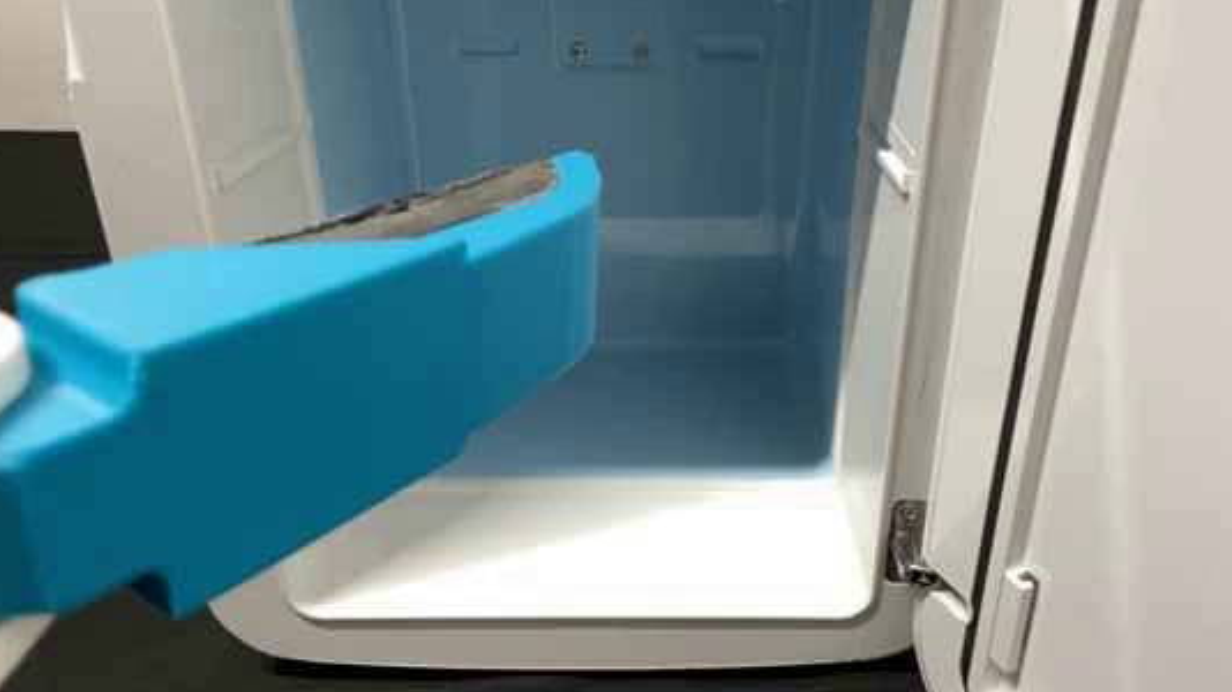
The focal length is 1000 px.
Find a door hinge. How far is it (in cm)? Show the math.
Pixel: (907, 515)
Endpoints: (912, 501), (912, 582)
Apparent span = 582 - 501 = 81 px
True span ≈ 2.7 cm
Distance = focal length · true span / apparent span = 1000 · 2.7 / 81 = 33.3 cm
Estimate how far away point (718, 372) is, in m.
0.511
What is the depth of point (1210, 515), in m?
0.241
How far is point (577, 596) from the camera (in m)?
0.378
